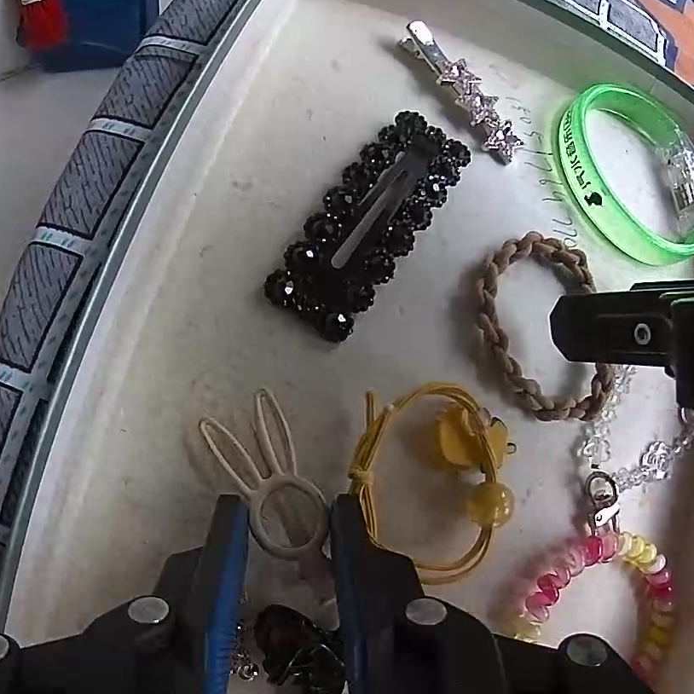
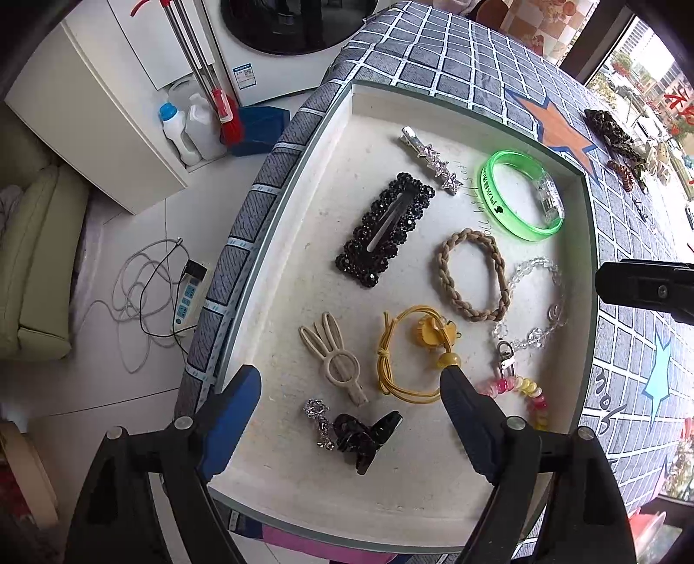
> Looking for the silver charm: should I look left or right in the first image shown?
Right.
